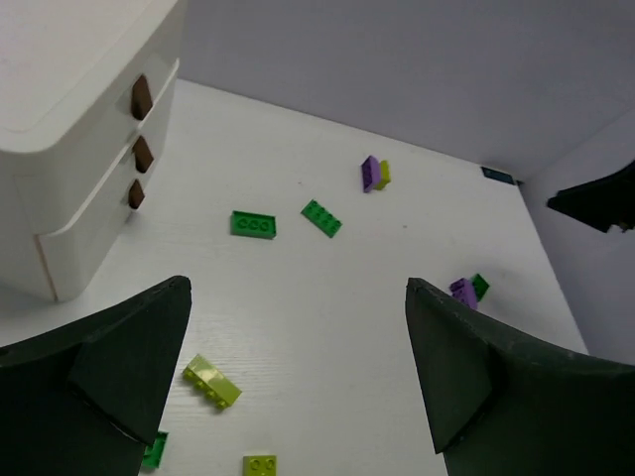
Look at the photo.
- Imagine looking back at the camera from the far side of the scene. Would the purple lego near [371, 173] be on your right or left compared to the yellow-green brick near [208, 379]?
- Left
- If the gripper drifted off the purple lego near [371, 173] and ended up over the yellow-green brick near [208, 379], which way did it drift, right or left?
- Left
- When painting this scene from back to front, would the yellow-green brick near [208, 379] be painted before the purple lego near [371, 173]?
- No
